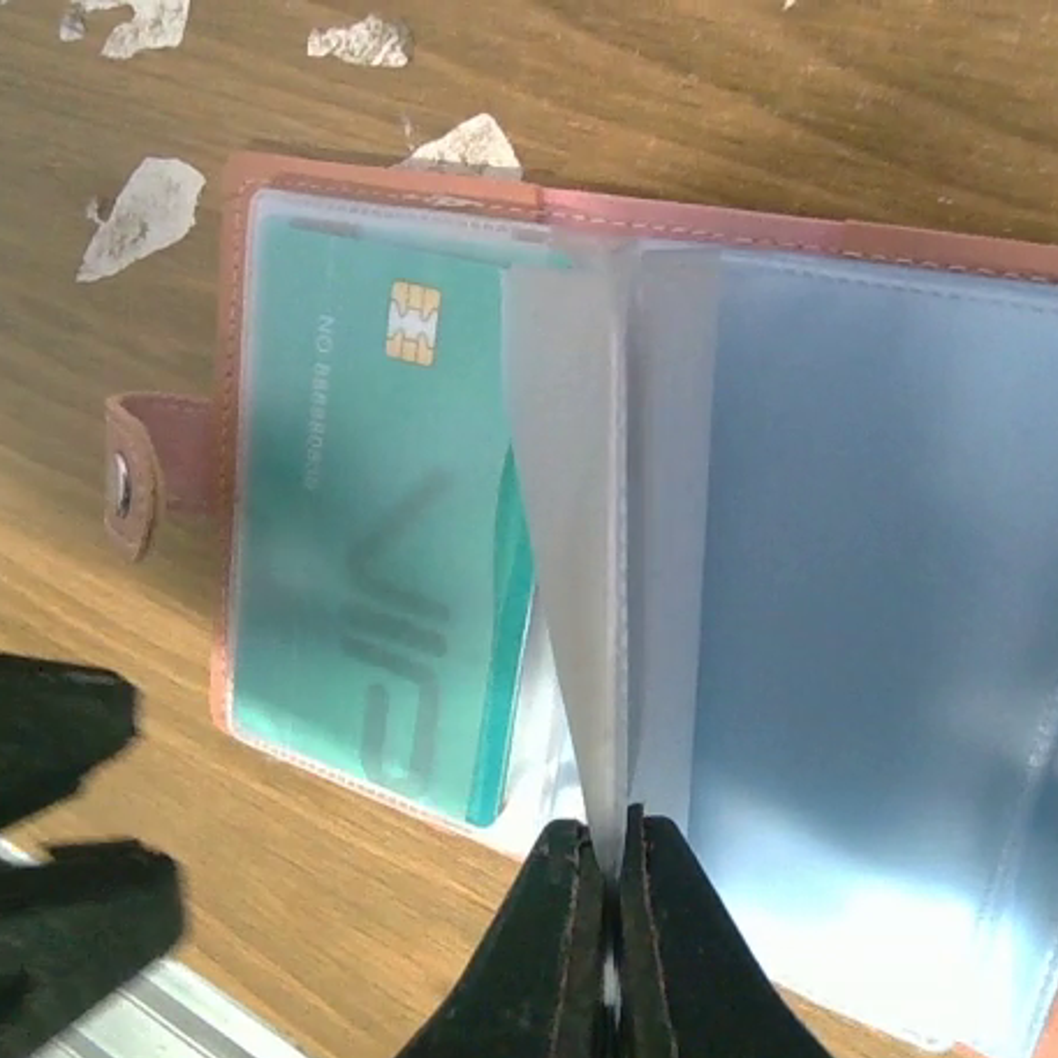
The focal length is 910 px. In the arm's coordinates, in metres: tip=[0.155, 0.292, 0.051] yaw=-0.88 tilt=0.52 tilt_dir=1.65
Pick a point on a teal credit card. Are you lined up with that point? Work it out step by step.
Teal credit card: at (380, 600)
Spot straight below the gripper: (710, 764)
Offset right in the picture: about -0.053 m
Offset up in the picture: about 0.019 m
Picture right, in the arm's axes = (cos(yaw), sin(yaw)) = (cos(-0.88), sin(-0.88)) = (0.637, -0.771)
Picture up, in the arm's axes = (-sin(yaw), cos(yaw)) = (0.771, 0.637)
Move = offset right * picture right + offset up * picture up = -0.053 * (0.637, -0.771) + 0.019 * (0.771, 0.637) = (-0.019, 0.053) m
New position = tip + move = (0.155, 0.292) + (-0.019, 0.053) = (0.136, 0.345) m
Distance to move = sqrt((-0.019)^2 + 0.053^2) = 0.056 m
Lined up (within 0.02 m)? 0.056 >= 0.02, so no
